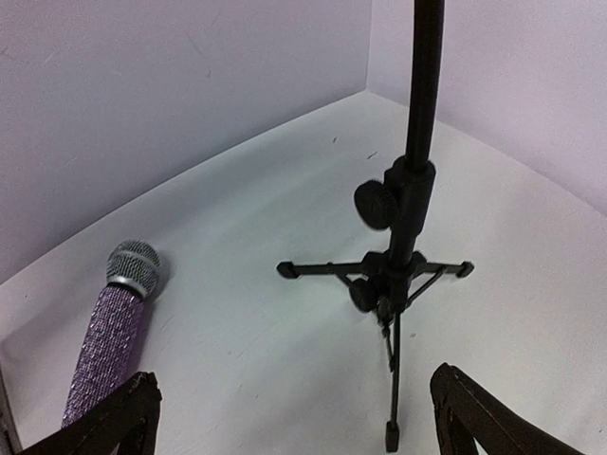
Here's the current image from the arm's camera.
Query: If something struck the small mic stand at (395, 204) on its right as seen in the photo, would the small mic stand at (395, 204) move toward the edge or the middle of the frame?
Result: The middle
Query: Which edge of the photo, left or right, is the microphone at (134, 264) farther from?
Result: Right
